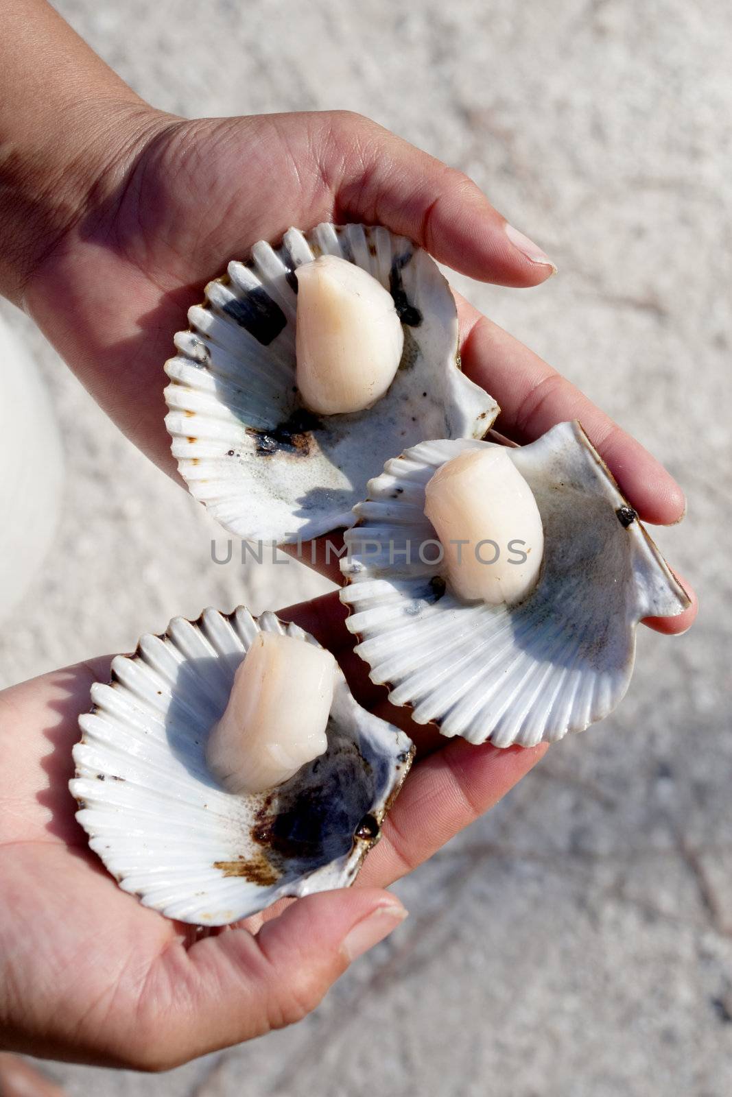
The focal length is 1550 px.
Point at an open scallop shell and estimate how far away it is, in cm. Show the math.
Pixel: (521, 640)
Opposite edges: (347, 623), (676, 581)
Apparent size = sqrt((676 - 347)^2 + (623 - 581)^2) = 332 px
Physical size: about 7.8 cm
Depth = focal length * physical size / apparent size = 1550 * 7.8 / 332 = 36.4 cm
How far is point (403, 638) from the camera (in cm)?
36.4
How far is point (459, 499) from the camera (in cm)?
35.0
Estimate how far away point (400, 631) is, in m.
0.365
